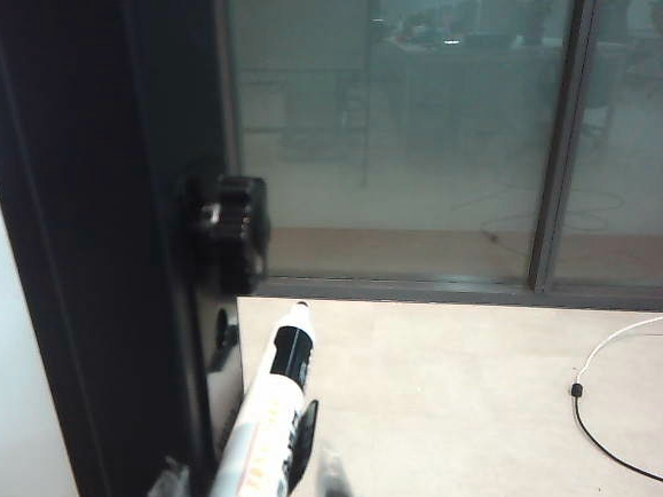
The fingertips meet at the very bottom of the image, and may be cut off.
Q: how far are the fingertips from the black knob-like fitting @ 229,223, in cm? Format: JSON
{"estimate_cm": 4.6}
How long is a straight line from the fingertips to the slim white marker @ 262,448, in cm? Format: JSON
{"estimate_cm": 1.2}
